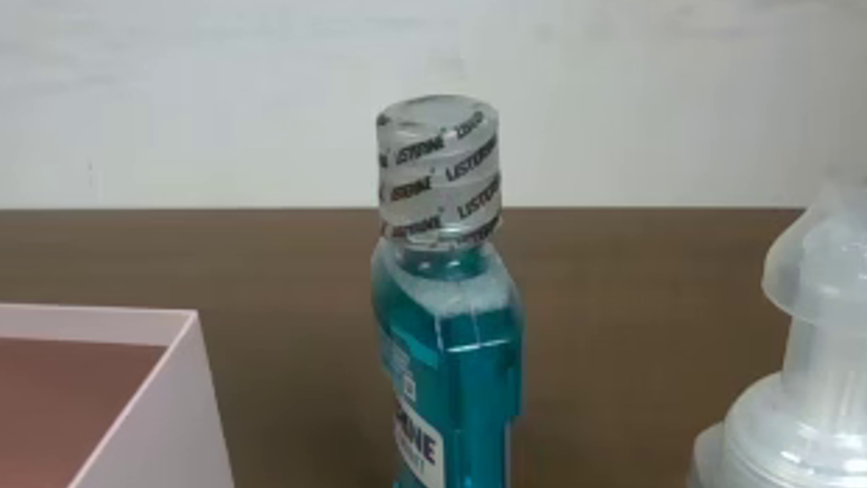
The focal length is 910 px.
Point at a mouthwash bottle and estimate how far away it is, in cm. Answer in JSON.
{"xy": [444, 285], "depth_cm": 23.1}
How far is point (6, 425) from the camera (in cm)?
36.0
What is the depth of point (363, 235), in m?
0.601
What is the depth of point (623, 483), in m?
0.369
